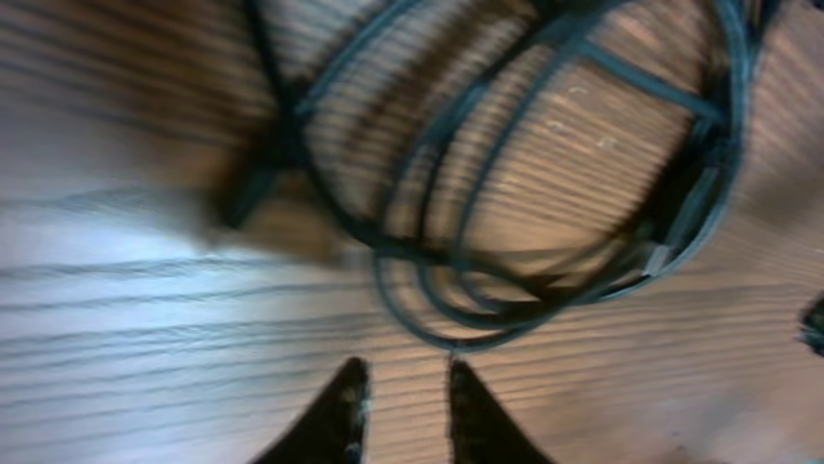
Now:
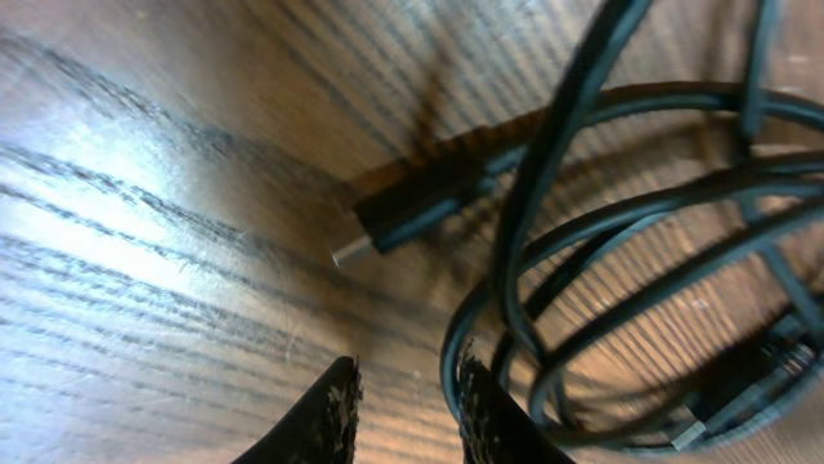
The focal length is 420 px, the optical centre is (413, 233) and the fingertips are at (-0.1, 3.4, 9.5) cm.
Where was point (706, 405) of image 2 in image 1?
[660, 228]
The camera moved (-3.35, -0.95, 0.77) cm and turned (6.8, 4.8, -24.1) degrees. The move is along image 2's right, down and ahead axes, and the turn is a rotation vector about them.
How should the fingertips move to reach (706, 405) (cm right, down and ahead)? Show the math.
In image 1: (660, 228)
Lens distortion: small
Corrected for the turn = (660, 228) rotated by (-6.8, -4.8, 24.1) degrees = (591, 368)
Disparity in x = 591 − 706 = -115 px
Pixels from centre = 591 − 413 = 178 px
Depth = (focal length × move right − pixels from centre × move ahead) ÷ disparity = (420 × (-3.35) − 178 × 0.77) ÷ (-115) = (-1407 − 137.06) ÷ (-115) = -1544.06 ÷ (-115) = 13.4 cm
Right of the camera ≈ 9.5 cm
Down from the camera ≈ 5.6 cm
Offset = (right, down, depth) − fingertips = (9.5, 5.6, 13.4) − (-0.1, 3.4, 9.5) = (9.6, 2.2, 3.9) cm
Would closing now pinch that exact spot? no
